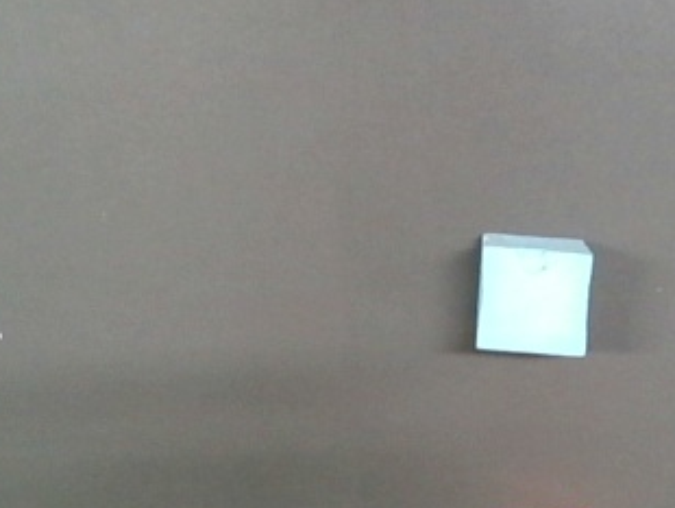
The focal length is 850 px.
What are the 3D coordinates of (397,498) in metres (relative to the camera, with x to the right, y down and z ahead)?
(0.041, 0.163, 0.556)

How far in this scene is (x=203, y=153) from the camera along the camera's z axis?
1.769ft

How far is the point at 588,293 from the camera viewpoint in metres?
0.513

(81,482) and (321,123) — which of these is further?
(81,482)

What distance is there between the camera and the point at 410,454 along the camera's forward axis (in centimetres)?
55.0

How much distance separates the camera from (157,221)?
552 millimetres

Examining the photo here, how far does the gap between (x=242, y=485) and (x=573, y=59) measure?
34.8 cm

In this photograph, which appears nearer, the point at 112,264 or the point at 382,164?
the point at 382,164

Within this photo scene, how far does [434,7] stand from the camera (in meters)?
0.501

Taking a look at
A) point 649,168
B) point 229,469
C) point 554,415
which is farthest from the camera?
point 229,469

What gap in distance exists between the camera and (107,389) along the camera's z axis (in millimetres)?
577

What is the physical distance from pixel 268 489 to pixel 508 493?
160 mm

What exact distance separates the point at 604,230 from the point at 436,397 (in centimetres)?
15.1

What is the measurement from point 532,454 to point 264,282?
20.6 cm

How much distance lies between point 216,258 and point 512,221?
189mm

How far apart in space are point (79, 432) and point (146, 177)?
0.595 ft

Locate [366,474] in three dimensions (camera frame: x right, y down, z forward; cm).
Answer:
(2.0, 14.6, 55.7)

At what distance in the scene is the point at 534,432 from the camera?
0.534m

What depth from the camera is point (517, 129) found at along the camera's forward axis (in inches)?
19.86

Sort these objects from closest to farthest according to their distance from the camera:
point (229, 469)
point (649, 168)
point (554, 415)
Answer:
point (649, 168), point (554, 415), point (229, 469)

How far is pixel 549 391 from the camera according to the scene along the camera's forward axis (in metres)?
0.527

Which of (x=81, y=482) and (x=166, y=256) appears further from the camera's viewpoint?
(x=81, y=482)

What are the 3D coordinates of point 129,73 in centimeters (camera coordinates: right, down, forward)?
(-12.7, -11.1, 53.9)
